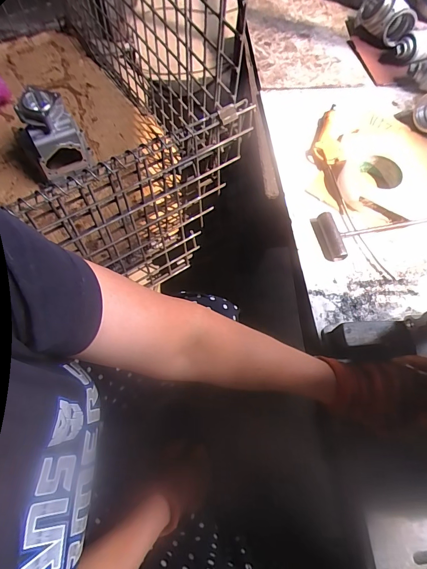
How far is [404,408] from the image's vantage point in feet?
1.26

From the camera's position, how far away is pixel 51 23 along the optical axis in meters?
1.15

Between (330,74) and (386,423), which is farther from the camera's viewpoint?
(330,74)

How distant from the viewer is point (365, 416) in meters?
0.41

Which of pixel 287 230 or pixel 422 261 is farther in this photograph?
pixel 287 230

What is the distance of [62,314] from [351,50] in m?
0.91

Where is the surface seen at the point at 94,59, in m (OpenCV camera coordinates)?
(-0.392, -0.741, 1.136)

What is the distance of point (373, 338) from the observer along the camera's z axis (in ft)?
1.45

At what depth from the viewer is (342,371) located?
409 mm

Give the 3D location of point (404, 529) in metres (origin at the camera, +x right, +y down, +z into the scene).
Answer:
(0.220, 0.283, 0.399)

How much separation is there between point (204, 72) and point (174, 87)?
156 millimetres

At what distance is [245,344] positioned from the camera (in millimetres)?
363

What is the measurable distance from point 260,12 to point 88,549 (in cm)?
109.6

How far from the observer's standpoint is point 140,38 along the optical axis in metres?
0.85

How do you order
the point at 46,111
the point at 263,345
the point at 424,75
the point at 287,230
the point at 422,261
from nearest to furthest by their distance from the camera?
1. the point at 263,345
2. the point at 422,261
3. the point at 424,75
4. the point at 46,111
5. the point at 287,230

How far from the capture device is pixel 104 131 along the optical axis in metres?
1.06

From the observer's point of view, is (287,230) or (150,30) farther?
(287,230)

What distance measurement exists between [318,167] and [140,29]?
0.57m

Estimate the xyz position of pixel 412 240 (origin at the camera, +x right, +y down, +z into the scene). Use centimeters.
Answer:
(34.4, -7.6, 59.6)

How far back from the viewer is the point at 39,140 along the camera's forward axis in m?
0.85

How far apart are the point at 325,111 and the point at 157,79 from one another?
45.2 centimetres

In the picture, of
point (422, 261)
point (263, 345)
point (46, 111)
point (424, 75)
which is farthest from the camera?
point (46, 111)

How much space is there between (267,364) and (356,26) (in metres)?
0.91
